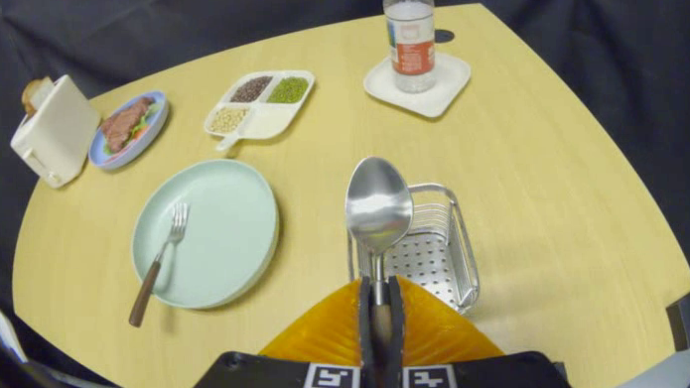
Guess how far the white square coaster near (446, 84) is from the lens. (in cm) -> 40 cm
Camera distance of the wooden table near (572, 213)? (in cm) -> 26 cm
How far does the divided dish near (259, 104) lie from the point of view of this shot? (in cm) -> 46 cm
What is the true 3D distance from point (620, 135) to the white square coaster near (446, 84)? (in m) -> 0.70 m
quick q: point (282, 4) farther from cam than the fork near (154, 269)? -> yes
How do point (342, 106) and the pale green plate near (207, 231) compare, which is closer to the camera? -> the pale green plate near (207, 231)
